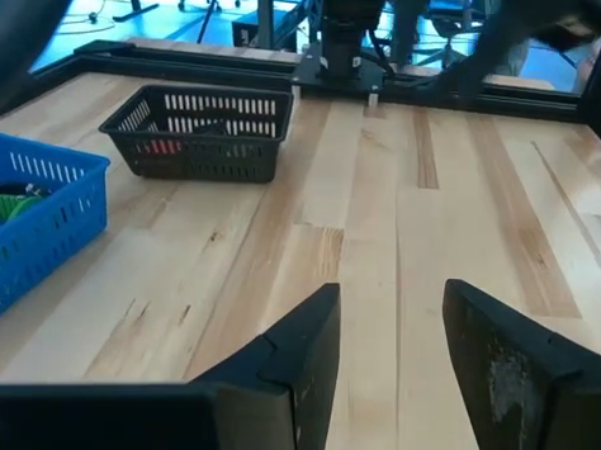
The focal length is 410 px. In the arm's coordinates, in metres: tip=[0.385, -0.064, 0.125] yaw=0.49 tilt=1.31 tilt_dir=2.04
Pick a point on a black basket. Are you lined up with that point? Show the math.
Black basket: at (211, 138)
Going straight down, the gripper lands: below the picture
Gap right in the picture ≈ -0.130 m
Gap up in the picture ≈ 0.245 m
Picture right, in the arm's axes = (cos(yaw), sin(yaw)) = (cos(0.49), sin(0.49)) = (0.882, 0.471)
Picture up, in the arm's axes = (-sin(yaw), cos(yaw)) = (-0.471, 0.882)
Move = gap right * picture right + gap up * picture up = -0.130 * (0.882, 0.471) + 0.245 * (-0.471, 0.882) = (-0.230, 0.155) m
Goal = tip + move = (0.385, -0.064) + (-0.230, 0.155) = (0.155, 0.091) m
Distance to move = sqrt((-0.230)^2 + 0.155^2) = 0.277 m
Lined up (within 0.02 m)? 0.277 >= 0.02, so no
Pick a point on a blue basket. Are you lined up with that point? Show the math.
Blue basket: at (17, 255)
Going straight down, the gripper lands: below the picture
Gap right in the picture ≈ -0.210 m
Gap up in the picture ≈ 0.111 m
Picture right, in the arm's axes = (cos(yaw), sin(yaw)) = (cos(0.49), sin(0.49)) = (0.882, 0.471)
Picture up, in the arm's axes = (-sin(yaw), cos(yaw)) = (-0.471, 0.882)
Move = gap right * picture right + gap up * picture up = -0.210 * (0.882, 0.471) + 0.111 * (-0.471, 0.882) = (-0.238, -0.001) m
Goal = tip + move = (0.385, -0.064) + (-0.238, -0.001) = (0.147, -0.065) m
Distance to move = sqrt((-0.238)^2 + (-0.001)^2) = 0.238 m
Lined up (within 0.02 m)? 0.238 >= 0.02, so no
